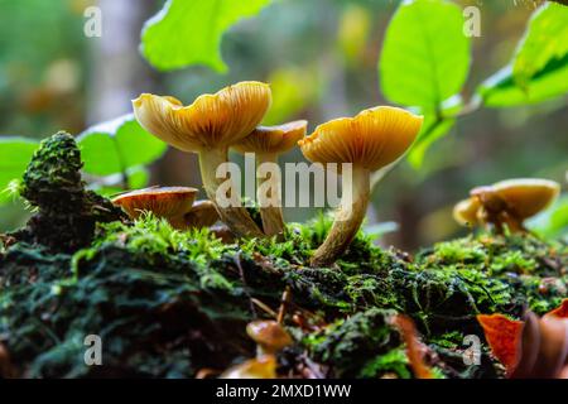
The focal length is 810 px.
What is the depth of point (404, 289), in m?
0.302
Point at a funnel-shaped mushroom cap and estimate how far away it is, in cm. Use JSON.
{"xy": [205, 116], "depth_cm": 30.7}
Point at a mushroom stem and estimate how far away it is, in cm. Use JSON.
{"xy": [346, 219], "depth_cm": 31.7}
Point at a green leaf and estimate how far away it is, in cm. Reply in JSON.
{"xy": [118, 147], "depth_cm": 38.0}
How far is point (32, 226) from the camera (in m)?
0.270
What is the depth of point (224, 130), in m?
0.321
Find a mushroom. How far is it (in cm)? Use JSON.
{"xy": [365, 159], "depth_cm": 31.9}
